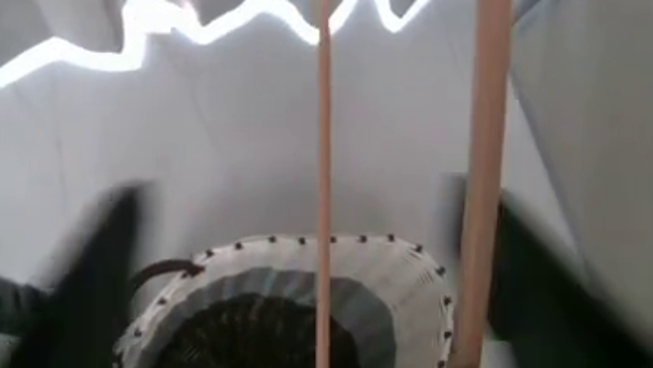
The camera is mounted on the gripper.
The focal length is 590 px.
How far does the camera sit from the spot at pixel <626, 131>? 1.081 metres.
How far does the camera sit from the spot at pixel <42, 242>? 0.999 metres.
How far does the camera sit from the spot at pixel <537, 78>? 1.251 metres.
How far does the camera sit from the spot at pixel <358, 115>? 1.193 metres.
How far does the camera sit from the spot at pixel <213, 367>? 0.974 metres.
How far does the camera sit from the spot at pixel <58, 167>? 1.040 metres.
